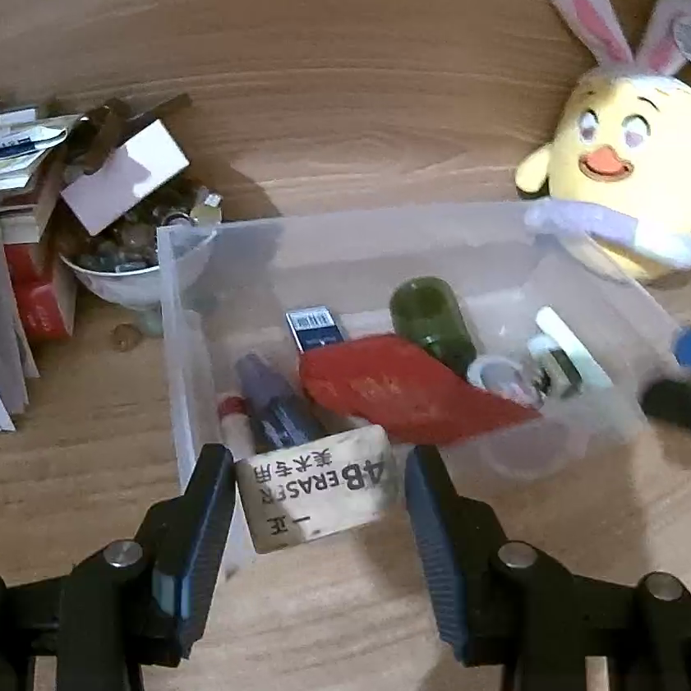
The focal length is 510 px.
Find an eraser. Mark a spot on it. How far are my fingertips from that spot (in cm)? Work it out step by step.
Where the fingertips would meet: pixel (320, 463), depth: about 13.1 cm
Eraser: pixel (319, 489), depth: about 11.9 cm
Forward = object depth - fingertip depth = 11.9 - 13.1 = -1.2 cm
Right of the fingertips: about 0.0 cm
Down from the fingertips: about 0.3 cm
Total distance = sqrt(forward^2 + right^2 + down^2) = sqrt((-1.2)^2 + 0.0^2 + 0.3^2) = 1.2 cm
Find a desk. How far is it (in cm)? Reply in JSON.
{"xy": [323, 664], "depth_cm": 17.2}
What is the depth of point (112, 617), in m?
0.061
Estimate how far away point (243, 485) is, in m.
0.117
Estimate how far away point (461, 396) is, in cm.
20.4
